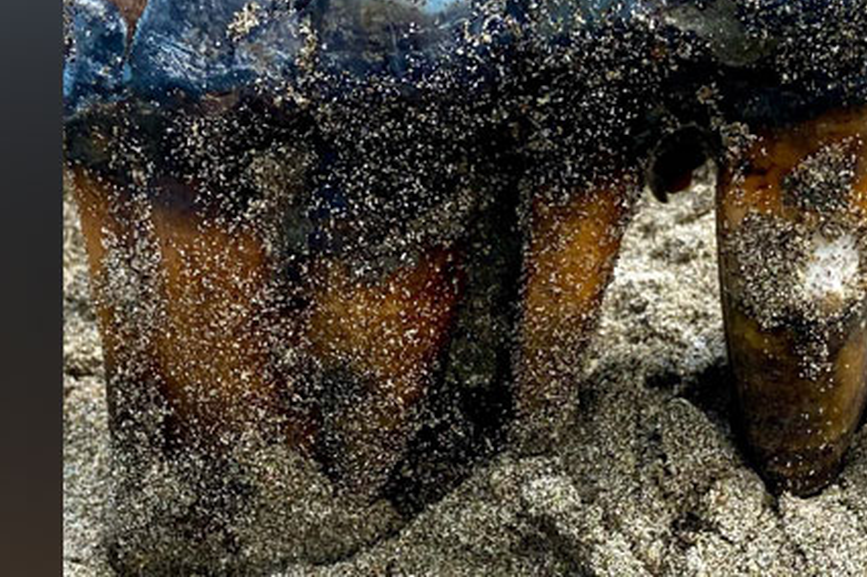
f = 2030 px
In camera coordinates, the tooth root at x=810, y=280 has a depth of 40 centimetres.
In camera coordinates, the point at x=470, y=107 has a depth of 39 centimetres.
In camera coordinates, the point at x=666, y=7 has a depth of 38 centimetres.
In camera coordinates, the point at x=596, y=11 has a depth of 38 centimetres.
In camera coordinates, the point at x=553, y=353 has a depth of 42 centimetres.
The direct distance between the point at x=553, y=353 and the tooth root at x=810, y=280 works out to 5 centimetres.
